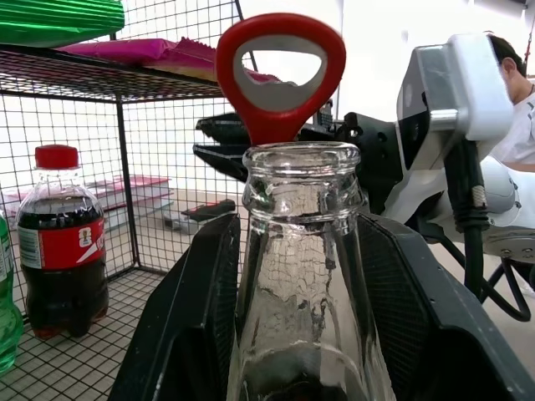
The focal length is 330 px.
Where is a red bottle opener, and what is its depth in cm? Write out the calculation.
Position in the image: (273, 110)
Endpoints: (230, 101), (341, 39)
Size in the image = sqrt((341 - 230)^2 + (101 - 39)^2) = 127 px
Physical size ≈ 3.3 cm
Distance from the camera = focal length * physical size / size in the image = 330 * 3.3 / 127 = 8.6 cm
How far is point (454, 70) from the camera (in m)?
0.12
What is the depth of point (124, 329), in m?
0.29
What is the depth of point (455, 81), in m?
0.12
